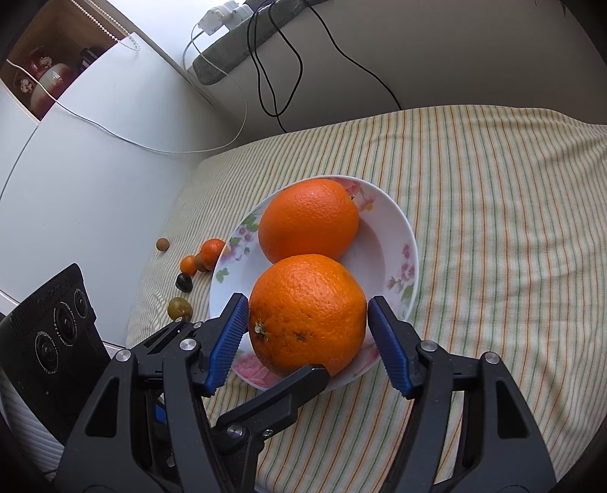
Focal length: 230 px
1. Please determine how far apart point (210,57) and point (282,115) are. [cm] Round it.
22 centimetres
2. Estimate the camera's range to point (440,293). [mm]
136 millimetres
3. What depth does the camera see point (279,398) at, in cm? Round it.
8 centimetres
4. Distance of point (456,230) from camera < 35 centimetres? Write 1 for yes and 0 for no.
1
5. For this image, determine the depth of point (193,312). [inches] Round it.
10 inches
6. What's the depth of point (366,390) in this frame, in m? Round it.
0.13 metres
